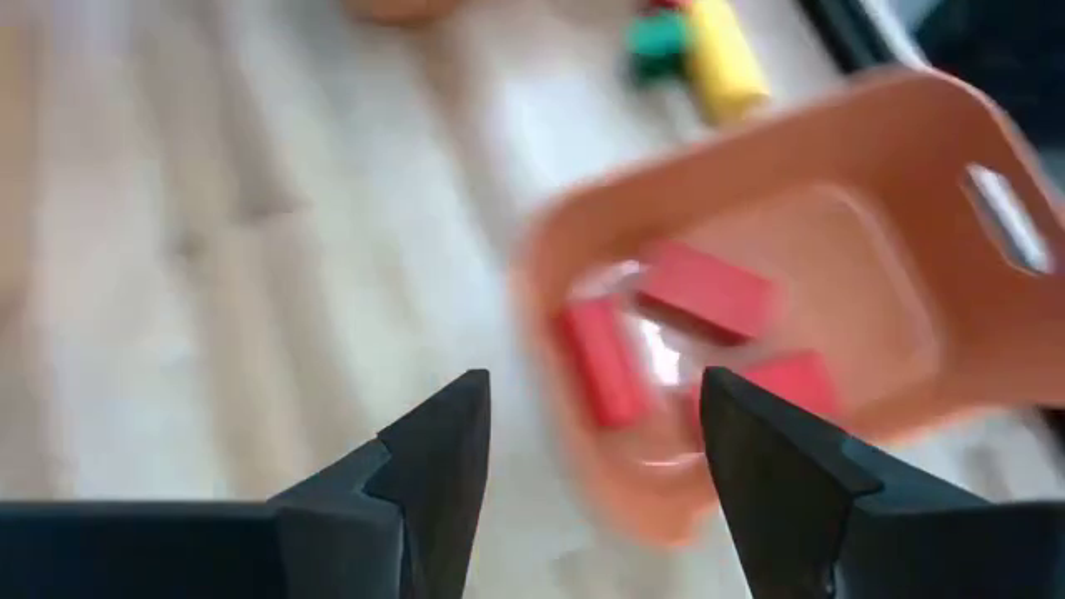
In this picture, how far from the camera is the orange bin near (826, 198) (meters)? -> 0.281
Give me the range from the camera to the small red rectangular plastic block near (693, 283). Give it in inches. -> 10.0
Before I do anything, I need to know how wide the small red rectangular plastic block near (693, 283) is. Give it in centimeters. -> 3.1
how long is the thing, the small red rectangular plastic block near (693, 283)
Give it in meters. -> 0.061
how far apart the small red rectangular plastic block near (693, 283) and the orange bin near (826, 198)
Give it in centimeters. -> 9.5
